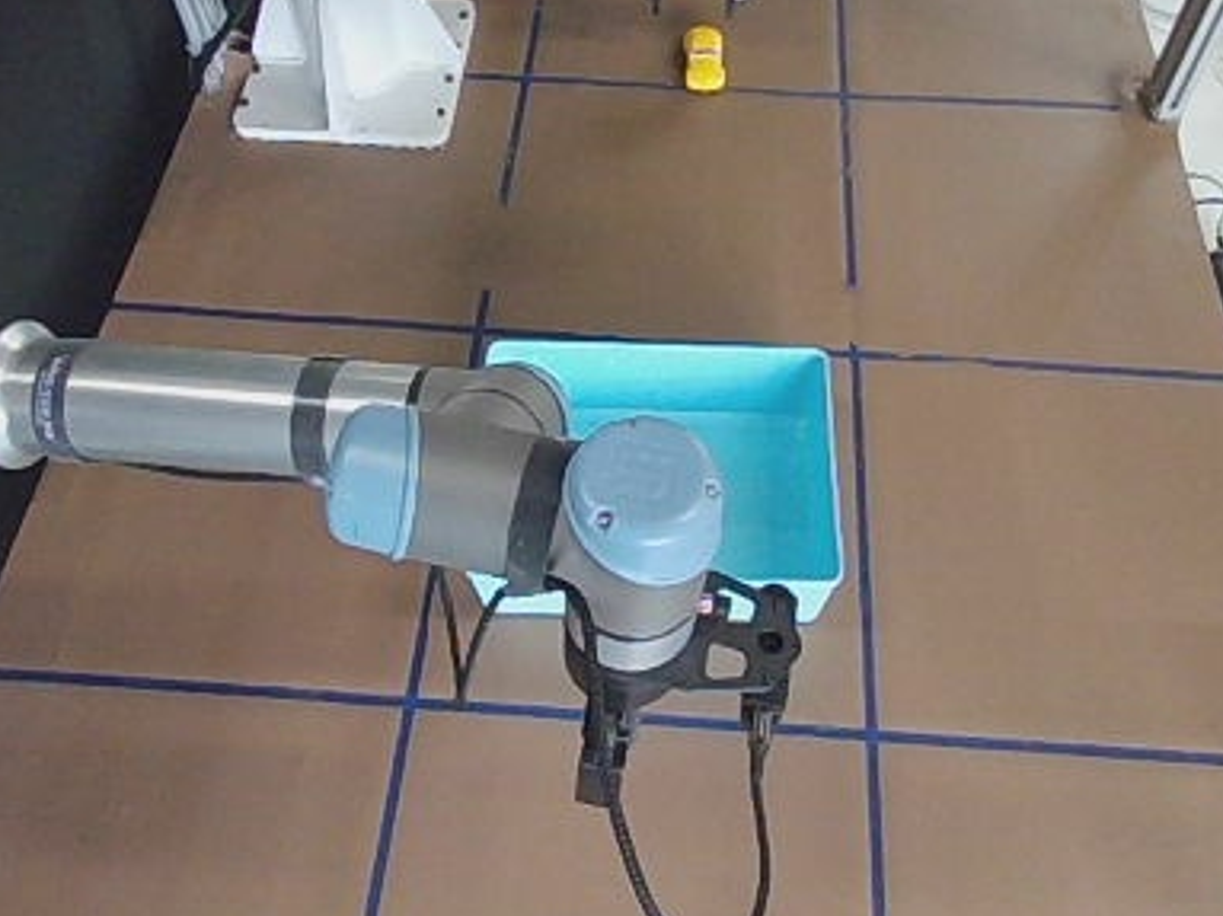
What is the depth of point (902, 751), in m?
1.001
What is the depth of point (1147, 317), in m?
1.265
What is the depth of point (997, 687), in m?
1.031
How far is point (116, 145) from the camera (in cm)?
147.4
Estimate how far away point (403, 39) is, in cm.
143.1
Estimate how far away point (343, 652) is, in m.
1.051
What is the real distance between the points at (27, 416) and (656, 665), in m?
0.411
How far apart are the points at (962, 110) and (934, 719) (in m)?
0.776
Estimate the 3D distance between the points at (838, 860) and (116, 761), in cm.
60.7
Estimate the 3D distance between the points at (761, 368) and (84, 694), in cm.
67.7
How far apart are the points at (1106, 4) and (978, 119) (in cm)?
29.6
